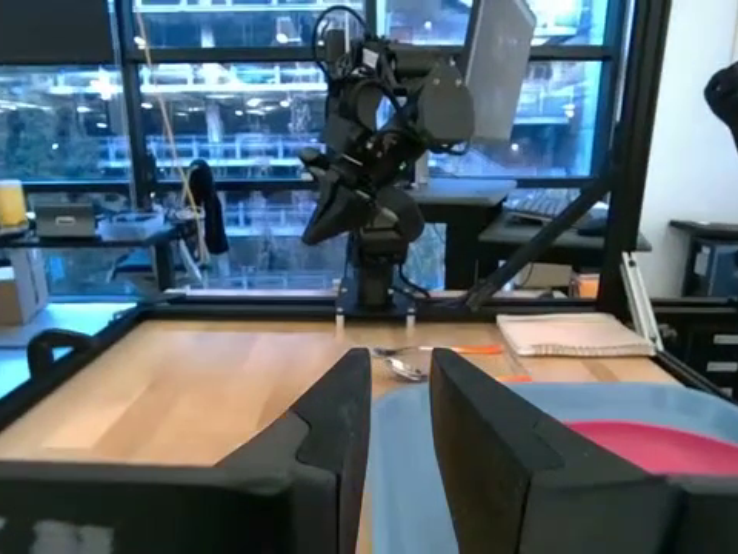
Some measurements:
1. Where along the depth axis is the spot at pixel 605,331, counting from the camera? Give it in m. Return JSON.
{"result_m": 0.730}
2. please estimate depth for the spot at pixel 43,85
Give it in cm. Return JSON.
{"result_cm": 312.8}
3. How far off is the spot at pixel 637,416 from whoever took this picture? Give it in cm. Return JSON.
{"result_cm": 52.0}
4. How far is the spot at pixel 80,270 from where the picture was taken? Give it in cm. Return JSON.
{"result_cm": 342.1}
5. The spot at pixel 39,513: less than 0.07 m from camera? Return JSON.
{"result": true}
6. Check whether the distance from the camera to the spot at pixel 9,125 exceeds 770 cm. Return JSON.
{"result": false}
